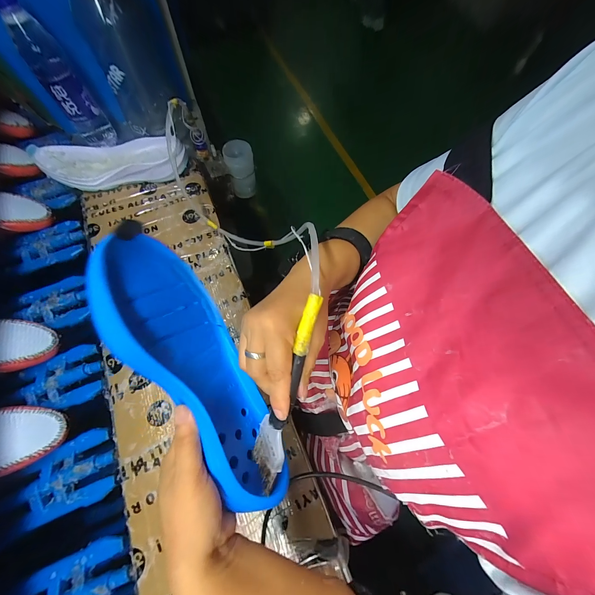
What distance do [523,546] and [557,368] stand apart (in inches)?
3.63

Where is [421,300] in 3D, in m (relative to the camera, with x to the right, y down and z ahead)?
(0.094, 0.002, 0.192)

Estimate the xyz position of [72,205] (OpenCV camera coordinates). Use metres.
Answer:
(-0.488, -0.201, 0.550)

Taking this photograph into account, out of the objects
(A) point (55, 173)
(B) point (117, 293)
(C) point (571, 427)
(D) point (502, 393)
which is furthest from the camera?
(A) point (55, 173)

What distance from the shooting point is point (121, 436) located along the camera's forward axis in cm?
35.0

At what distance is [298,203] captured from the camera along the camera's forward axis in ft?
2.746

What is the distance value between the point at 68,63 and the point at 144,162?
18.5 cm

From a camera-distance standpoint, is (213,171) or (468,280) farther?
(213,171)

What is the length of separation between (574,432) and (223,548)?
0.228 meters

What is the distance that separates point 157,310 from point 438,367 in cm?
22.1

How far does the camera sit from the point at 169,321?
224 millimetres

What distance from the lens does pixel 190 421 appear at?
20.0cm

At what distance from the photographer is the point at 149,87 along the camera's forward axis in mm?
496

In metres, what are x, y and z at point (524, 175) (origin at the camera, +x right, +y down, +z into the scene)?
(0.149, -0.080, 0.166)

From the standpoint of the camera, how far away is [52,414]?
0.382m

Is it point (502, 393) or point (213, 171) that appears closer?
point (502, 393)

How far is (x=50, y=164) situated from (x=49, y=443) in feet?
1.614

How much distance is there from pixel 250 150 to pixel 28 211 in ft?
1.602

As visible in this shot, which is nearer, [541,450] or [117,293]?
[541,450]

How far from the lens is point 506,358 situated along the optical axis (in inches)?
5.28

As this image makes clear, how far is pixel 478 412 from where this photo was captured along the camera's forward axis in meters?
0.137

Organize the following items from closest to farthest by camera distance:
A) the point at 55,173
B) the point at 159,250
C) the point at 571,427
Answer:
the point at 571,427
the point at 159,250
the point at 55,173

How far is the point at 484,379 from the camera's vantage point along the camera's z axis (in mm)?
139
